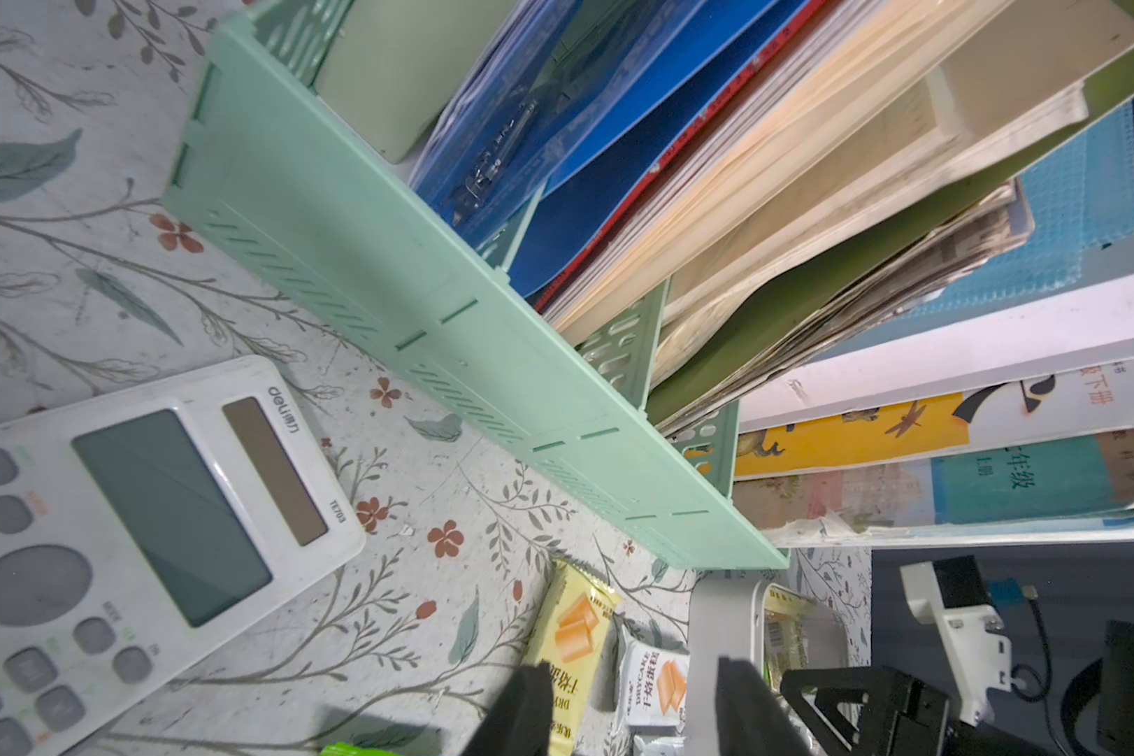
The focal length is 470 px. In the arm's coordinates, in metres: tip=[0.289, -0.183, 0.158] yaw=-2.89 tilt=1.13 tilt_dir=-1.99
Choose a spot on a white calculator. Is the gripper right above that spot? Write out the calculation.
White calculator: pixel (138, 522)
Spot straight below the gripper: (329, 638)
Offset right in the picture ≈ -0.061 m
Offset up in the picture ≈ 0.034 m
Picture right, in the arm's axes = (cos(yaw), sin(yaw)) = (cos(-2.89), sin(-2.89)) = (-0.969, -0.249)
Picture up, in the arm's axes = (-sin(yaw), cos(yaw)) = (0.249, -0.969)
Move = offset right × picture right + offset up × picture up = -0.061 × (-0.969, -0.249) + 0.034 × (0.249, -0.969) = (0.068, -0.018) m
New position = tip + move = (0.289, -0.183) + (0.068, -0.018) = (0.357, -0.201) m
Distance to move = √(0.068² + (-0.018)²) = 0.070 m
Lined up (within 0.02 m)? 0.070 ≥ 0.02, so no
